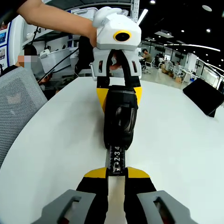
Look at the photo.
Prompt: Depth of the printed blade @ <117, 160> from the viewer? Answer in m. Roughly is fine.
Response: about 0.12 m

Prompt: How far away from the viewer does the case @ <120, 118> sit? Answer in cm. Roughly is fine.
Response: about 13 cm

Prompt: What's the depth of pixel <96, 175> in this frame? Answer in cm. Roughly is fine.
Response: about 8 cm

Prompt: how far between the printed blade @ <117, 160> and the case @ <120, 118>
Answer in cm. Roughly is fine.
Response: about 6 cm

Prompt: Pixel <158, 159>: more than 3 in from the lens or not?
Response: yes

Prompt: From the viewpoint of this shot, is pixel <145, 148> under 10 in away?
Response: yes

